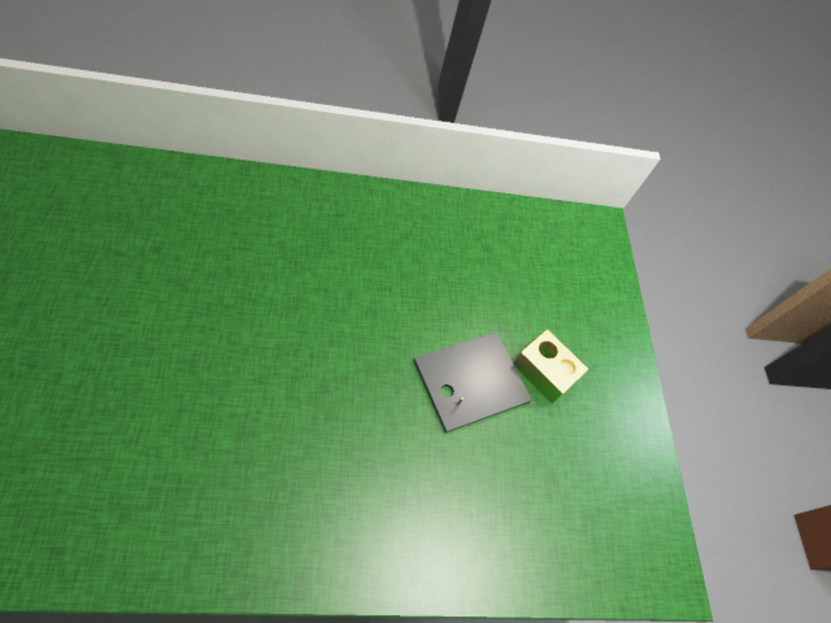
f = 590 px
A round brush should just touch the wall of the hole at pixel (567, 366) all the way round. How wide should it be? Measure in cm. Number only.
3.4
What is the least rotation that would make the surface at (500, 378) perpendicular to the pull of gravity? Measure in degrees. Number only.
0
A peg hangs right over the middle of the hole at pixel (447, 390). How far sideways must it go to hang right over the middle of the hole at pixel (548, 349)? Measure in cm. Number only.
21.2
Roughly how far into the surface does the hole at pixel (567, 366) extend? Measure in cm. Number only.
1.1
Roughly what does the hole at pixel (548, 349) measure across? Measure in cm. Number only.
4.1
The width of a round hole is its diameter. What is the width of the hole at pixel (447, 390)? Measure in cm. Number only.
2.7
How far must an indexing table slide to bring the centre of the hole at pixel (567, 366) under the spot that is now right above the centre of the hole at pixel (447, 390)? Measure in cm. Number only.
23.7
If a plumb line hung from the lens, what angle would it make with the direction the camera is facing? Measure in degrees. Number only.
31
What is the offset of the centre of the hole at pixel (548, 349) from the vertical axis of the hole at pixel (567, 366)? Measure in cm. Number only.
4.9
